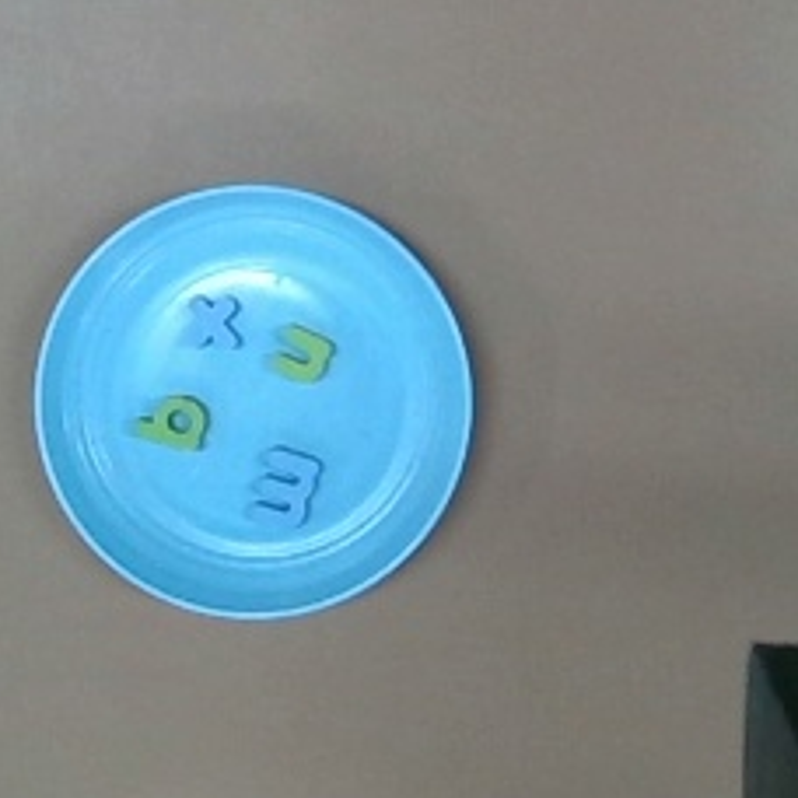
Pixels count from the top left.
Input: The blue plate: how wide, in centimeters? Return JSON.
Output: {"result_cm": 19.9}
